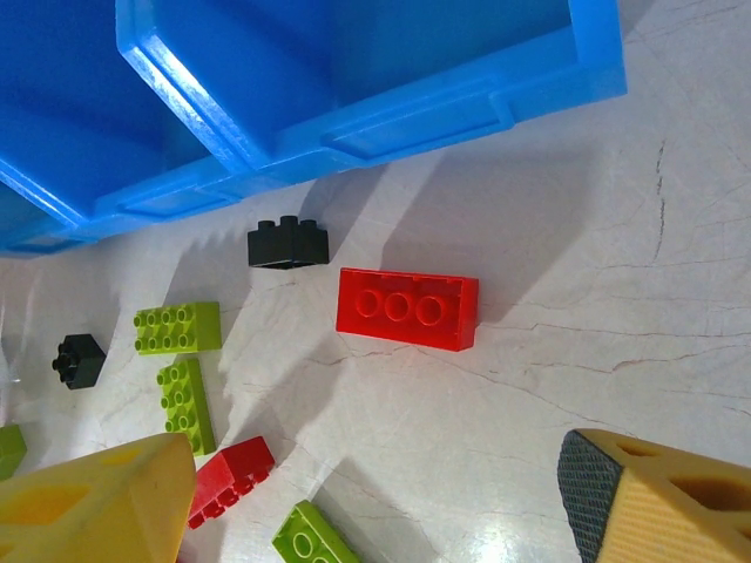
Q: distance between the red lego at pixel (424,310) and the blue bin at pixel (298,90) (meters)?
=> 0.126
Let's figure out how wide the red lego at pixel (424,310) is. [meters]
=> 0.031
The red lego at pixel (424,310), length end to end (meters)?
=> 0.066
